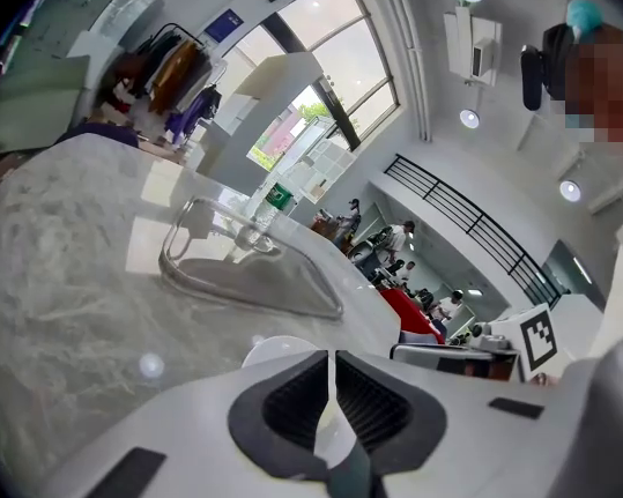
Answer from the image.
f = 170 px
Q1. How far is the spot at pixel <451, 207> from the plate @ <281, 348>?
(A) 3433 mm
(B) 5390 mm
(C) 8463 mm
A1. B

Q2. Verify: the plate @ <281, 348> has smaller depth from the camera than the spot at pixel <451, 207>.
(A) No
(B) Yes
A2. B

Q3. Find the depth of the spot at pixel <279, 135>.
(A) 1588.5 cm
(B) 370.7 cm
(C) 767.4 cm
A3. B

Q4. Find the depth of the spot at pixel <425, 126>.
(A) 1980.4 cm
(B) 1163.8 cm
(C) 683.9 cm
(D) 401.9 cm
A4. D

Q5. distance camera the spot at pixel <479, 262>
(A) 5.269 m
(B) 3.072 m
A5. B

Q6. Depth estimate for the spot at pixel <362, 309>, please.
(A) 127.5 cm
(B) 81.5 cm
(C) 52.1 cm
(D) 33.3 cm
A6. C

